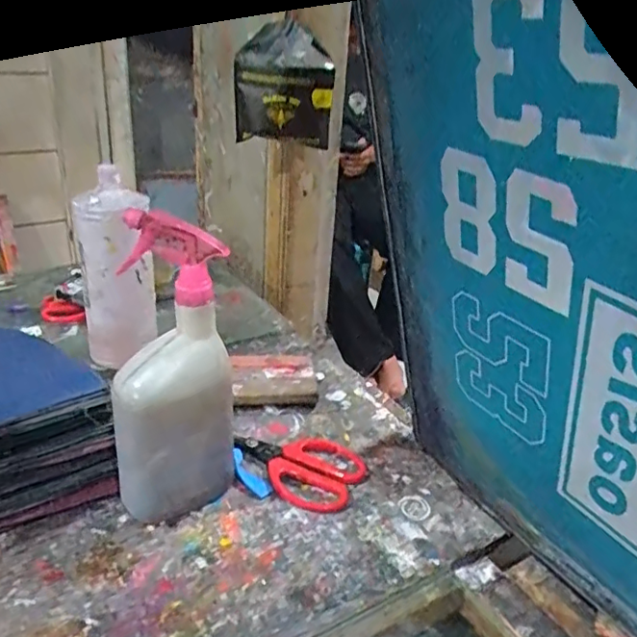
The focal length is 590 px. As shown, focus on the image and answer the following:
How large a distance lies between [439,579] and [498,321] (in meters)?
0.251

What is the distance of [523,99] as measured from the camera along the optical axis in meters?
0.269

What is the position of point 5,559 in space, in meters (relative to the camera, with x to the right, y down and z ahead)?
(-0.254, 0.196, 0.479)

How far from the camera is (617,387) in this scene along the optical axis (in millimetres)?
298

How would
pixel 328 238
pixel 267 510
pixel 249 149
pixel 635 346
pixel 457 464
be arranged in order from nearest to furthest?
pixel 635 346 < pixel 457 464 < pixel 267 510 < pixel 249 149 < pixel 328 238

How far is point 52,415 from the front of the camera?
19.56 inches

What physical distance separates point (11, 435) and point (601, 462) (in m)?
0.433

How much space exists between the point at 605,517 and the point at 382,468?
0.909 ft

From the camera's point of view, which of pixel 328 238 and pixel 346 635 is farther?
pixel 328 238

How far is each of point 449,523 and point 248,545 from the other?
18.4 cm

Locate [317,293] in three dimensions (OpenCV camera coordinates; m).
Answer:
(-0.003, -0.047, 1.081)

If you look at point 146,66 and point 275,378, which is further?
point 146,66

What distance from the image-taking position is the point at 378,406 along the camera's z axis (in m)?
0.706

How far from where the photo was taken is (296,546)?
50.6 centimetres

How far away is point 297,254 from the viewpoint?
1008 millimetres

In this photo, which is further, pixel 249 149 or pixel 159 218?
pixel 249 149

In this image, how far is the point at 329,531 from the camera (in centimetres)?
52.3

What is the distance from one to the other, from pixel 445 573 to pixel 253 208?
2.345 feet

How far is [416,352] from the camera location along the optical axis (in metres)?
0.479

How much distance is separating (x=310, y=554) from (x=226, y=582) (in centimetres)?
7.3

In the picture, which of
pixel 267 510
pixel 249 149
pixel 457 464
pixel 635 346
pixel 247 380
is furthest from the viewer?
pixel 249 149

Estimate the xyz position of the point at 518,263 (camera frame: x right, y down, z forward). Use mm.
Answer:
(109, -30, 322)

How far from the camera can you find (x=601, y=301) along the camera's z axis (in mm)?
284
